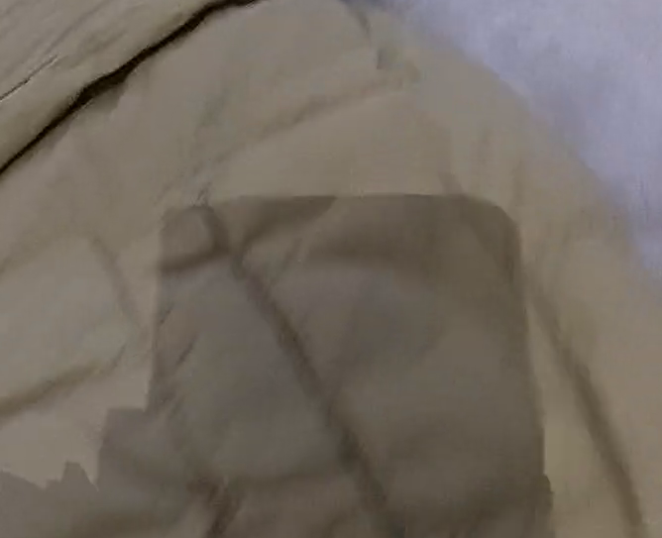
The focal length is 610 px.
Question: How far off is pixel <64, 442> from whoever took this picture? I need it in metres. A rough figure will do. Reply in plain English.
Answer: The camera sees pixel <64, 442> at a depth of 0.16 metres.

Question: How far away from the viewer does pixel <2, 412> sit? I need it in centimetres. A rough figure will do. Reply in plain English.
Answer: In this image, the depth of pixel <2, 412> is roughly 17 centimetres.

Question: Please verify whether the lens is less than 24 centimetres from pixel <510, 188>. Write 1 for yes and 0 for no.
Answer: 1

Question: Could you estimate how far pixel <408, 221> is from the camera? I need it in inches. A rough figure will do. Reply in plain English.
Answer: In this image, the depth of pixel <408, 221> is roughly 6 inches.

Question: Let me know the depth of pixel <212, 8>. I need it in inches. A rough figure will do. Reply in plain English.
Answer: The distance from the camera to pixel <212, 8> is 8 inches.

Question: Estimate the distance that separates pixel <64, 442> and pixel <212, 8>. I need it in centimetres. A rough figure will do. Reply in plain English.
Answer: The segment joining pixel <64, 442> and pixel <212, 8> has a length of 16 centimetres.

